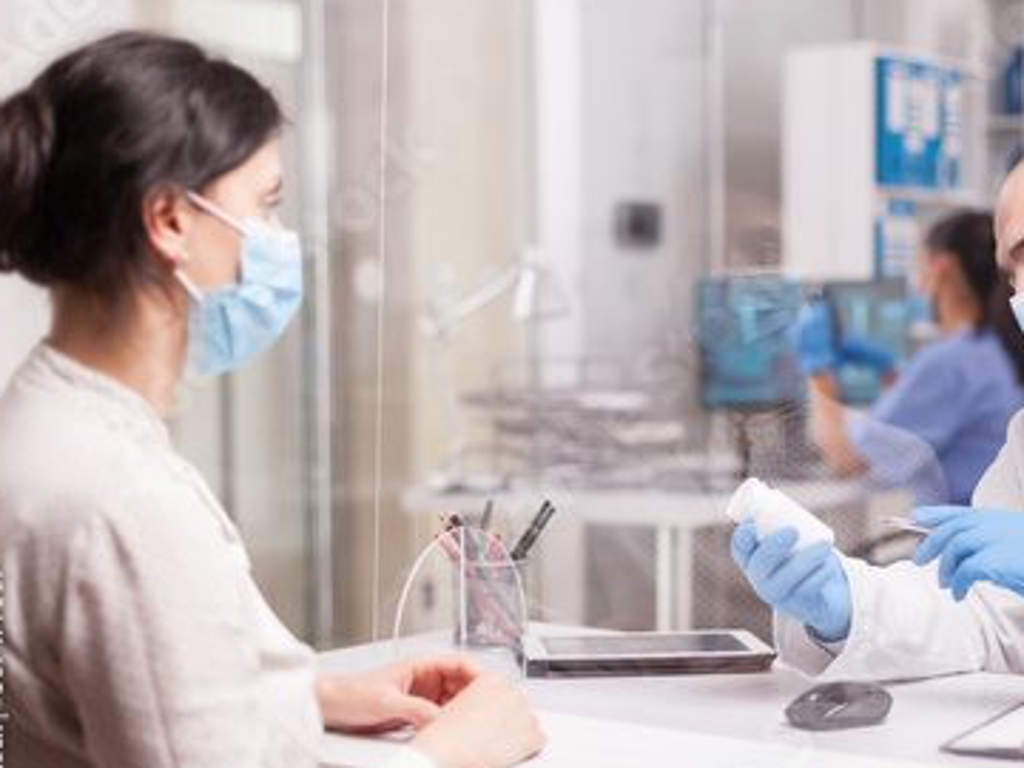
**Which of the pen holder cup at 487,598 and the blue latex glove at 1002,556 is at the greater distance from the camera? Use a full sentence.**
Between the blue latex glove at 1002,556 and the pen holder cup at 487,598, the one that lies farther from the camera is the pen holder cup.

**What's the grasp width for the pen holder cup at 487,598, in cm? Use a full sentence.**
The estimated width of the pen holder cup at 487,598 is 6.6 cm.

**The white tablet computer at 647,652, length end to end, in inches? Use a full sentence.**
At its longest, the white tablet computer at 647,652 measures roughly 8.4 in.

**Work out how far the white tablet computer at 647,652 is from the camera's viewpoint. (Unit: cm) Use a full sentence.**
In this image, the depth of the white tablet computer at 647,652 is roughly 206.8 cm.

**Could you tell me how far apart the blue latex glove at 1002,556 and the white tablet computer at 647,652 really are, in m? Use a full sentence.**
Between the blue latex glove at 1002,556 and the white tablet computer at 647,652, the distance is 0.343 m.

